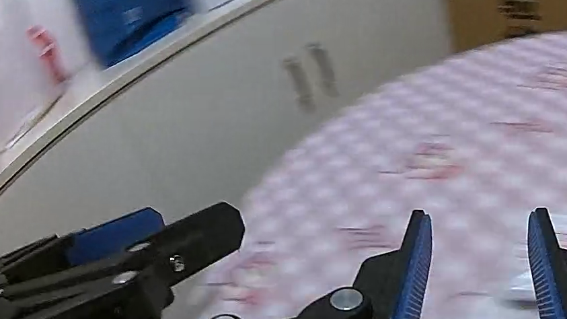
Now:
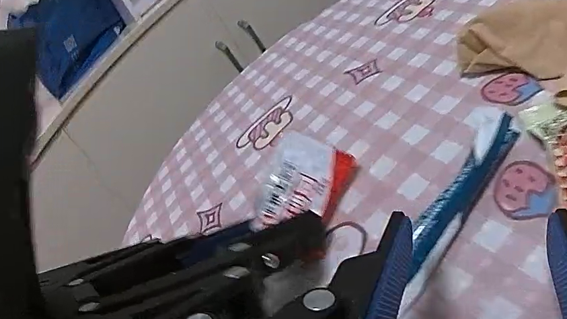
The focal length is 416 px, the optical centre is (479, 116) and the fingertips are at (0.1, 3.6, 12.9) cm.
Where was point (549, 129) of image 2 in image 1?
out of view
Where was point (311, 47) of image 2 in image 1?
[451, 92]
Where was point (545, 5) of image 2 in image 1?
out of view
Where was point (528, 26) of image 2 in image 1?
out of view
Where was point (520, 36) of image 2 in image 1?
out of view
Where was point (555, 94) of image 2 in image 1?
out of view
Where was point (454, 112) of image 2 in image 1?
out of view
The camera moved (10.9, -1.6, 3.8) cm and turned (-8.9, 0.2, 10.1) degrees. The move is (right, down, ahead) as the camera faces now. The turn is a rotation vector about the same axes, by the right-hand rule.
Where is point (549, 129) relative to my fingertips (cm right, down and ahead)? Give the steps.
In image 1: out of view, so can't triangulate
Depth ≈ 18.0 cm
Right of the camera = (x − centre x) × depth / focal length = (549 − 479) × 18.0 / 416 = 3.0 cm
Down from the camera = (y − centre y) × depth / focal length = (129 − 116) × 18.0 / 416 = 0.6 cm
Offset = (right, down, depth) − fingertips = (3.0, 0.6, 18.0) − (0.1, 3.6, 12.9) = (2.9, -3.0, 5.1) cm
Between the fingers? no
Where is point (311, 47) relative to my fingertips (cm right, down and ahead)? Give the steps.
In image 1: (451, 92)
Lens distortion: too large to triangulate
Depth ≈ 33.3 cm
Right of the camera ≈ -14.5 cm
Down from the camera ≈ -5.9 cm
Offset = (right, down, depth) − fingertips = (-14.5, -5.9, 33.3) − (0.1, 3.6, 12.9) = (-14.6, -9.5, 20.4) cm
Between the fingers? no
